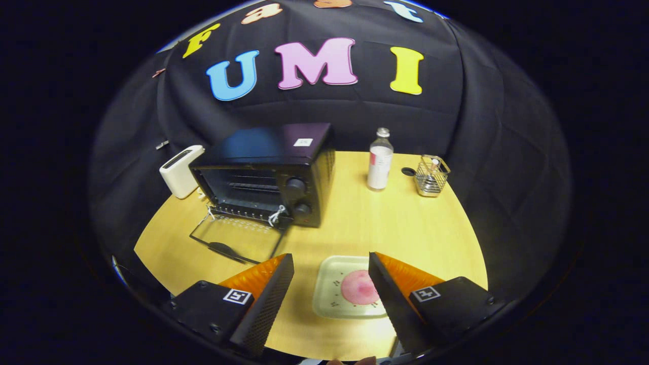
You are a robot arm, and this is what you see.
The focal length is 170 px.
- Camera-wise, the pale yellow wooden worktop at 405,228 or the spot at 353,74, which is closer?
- The pale yellow wooden worktop at 405,228
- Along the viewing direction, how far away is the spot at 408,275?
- ~91 mm
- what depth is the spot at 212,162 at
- ~302 mm
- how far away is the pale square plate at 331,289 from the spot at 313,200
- ~197 mm
